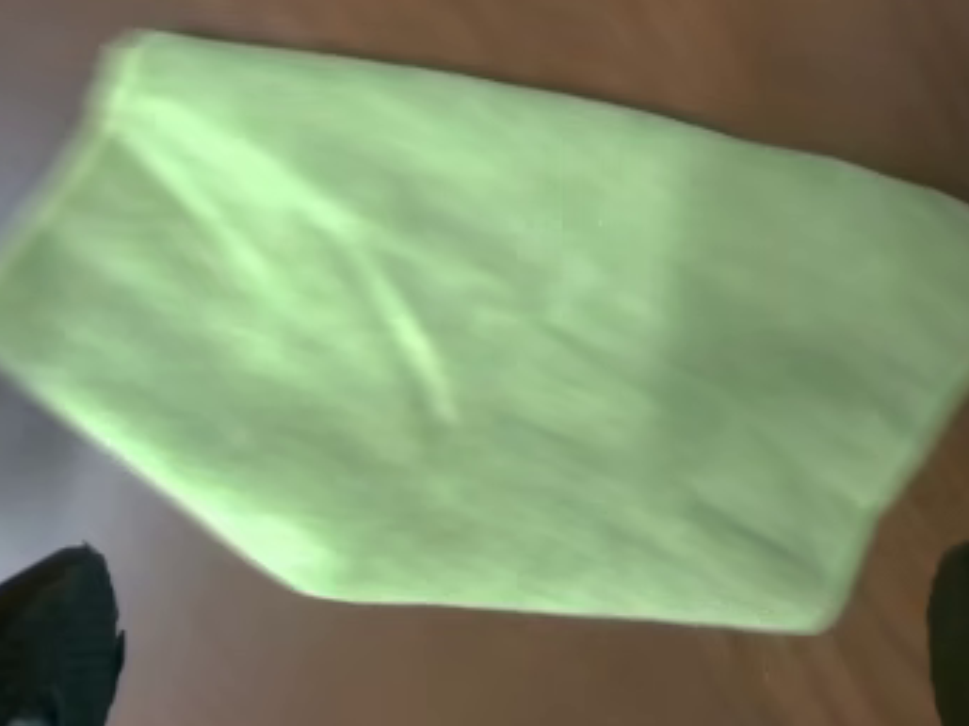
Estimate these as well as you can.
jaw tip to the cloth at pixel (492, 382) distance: 22.0 centimeters
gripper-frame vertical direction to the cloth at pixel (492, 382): down
